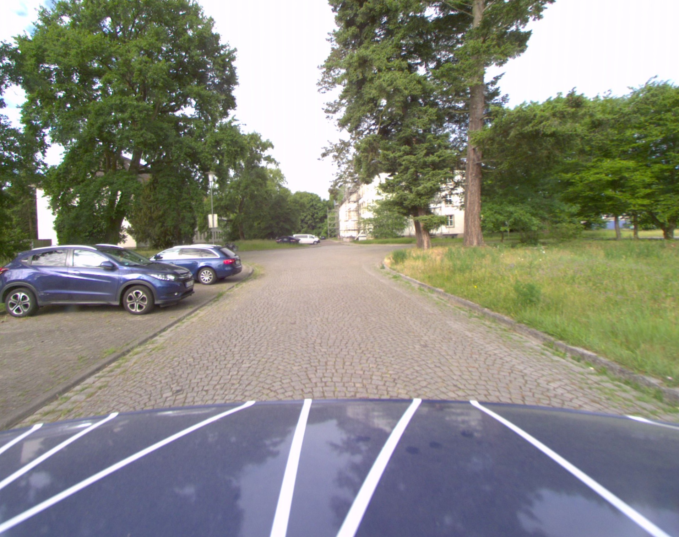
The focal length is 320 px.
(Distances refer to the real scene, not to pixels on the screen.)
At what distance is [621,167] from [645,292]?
68.3 ft

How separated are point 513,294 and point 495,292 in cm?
103

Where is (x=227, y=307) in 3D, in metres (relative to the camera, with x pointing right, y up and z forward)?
(-2.98, -1.00, 8.35)

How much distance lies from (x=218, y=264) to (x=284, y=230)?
2570 inches

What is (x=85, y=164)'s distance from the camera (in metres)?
22.3

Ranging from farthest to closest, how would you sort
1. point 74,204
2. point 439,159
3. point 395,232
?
point 395,232 → point 74,204 → point 439,159

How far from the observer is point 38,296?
6525 mm

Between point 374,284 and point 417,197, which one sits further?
point 417,197

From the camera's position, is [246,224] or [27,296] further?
[246,224]

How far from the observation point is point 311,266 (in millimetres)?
17628

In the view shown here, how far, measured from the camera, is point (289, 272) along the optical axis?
15315 mm

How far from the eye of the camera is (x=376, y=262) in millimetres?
19349

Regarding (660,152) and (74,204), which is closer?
(660,152)

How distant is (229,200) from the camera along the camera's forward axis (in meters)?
56.7

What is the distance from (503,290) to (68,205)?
117ft

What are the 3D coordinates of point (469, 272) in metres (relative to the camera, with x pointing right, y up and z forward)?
(3.81, -0.08, 10.11)

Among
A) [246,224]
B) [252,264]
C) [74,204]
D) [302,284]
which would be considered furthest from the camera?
[246,224]

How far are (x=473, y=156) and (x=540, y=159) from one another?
3144 millimetres

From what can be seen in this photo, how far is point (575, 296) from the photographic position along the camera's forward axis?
22.4 ft

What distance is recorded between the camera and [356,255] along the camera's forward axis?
2471 cm

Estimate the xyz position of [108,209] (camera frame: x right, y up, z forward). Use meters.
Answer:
(-17.23, 4.31, 22.16)

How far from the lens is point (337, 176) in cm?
2285

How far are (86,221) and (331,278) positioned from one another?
800 inches
